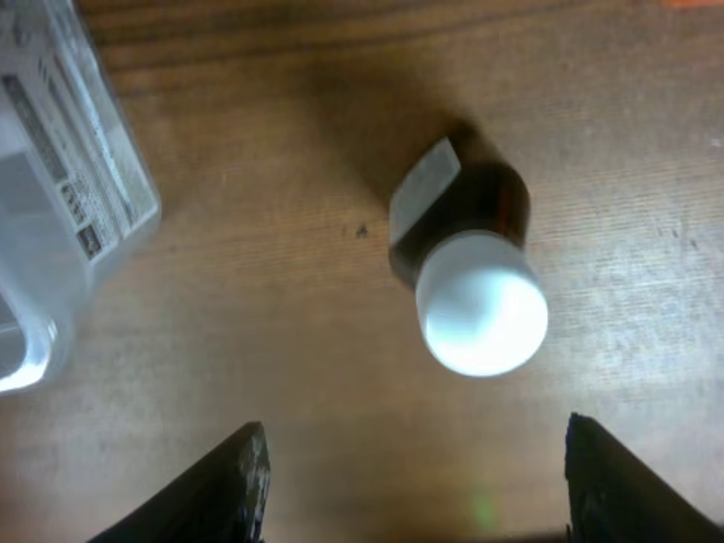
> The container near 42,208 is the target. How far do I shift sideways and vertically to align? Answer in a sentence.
To center the container near 42,208 on the tool axis, the gripper moves 103 mm to the left and 29 mm up.
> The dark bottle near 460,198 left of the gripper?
No
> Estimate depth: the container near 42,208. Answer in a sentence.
The container near 42,208 lies at roughly 140 mm from the camera.
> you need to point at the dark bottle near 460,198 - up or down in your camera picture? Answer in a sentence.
In image space, the end effector points at the dark bottle near 460,198 after moving up.
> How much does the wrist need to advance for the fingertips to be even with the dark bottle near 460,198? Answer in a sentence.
Along the tool axis, the dark bottle near 460,198 sits beyond the tool tip by 65 mm.
